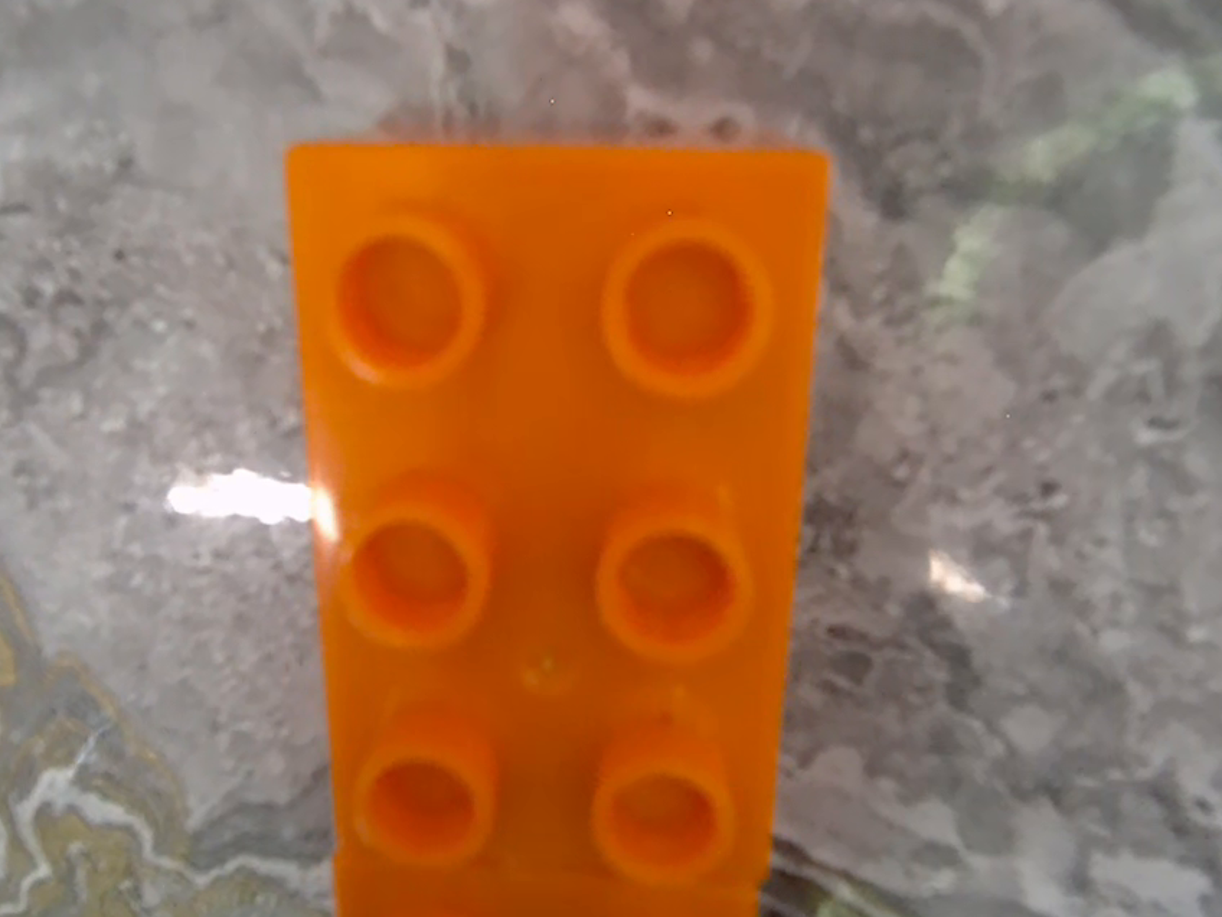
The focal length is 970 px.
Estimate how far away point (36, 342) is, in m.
0.083
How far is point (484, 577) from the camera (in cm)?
5.9
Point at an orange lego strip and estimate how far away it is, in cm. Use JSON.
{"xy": [552, 550], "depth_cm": 6.2}
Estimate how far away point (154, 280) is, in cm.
8.0
